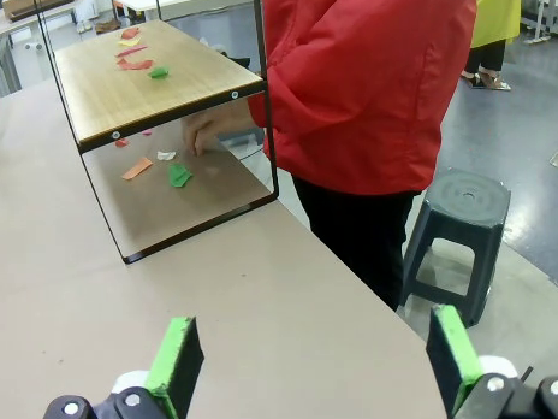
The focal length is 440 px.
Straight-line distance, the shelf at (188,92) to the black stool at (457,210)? 959 millimetres.
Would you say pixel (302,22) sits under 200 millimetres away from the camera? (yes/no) No.
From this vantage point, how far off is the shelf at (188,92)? 439 millimetres.
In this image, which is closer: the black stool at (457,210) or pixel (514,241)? The black stool at (457,210).
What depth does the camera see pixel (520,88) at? 2740 millimetres.
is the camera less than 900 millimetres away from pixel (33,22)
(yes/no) No.
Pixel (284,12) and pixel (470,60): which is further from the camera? Pixel (470,60).
